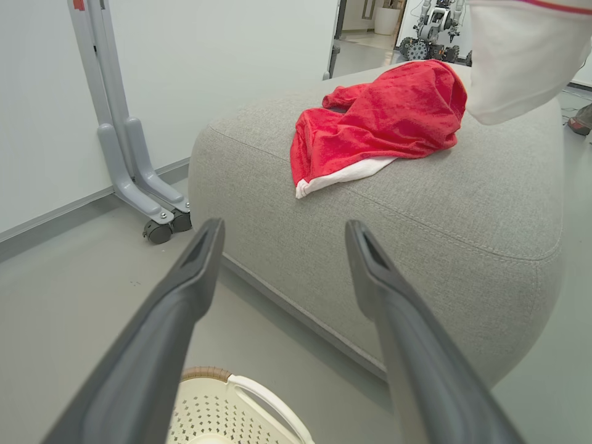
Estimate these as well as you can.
The surface at (224, 428) appears at a camera distance of 40.7 cm.
The surface at (52, 251) has a depth from the camera of 63.5 cm.
The depth of the surface at (403, 149) is 38.4 cm.
Relative to the camera, the surface at (497, 296) sits at a depth of 31.2 cm.
Going straight from the surface at (169, 203) to the surface at (403, 149) covers 57.3 cm.
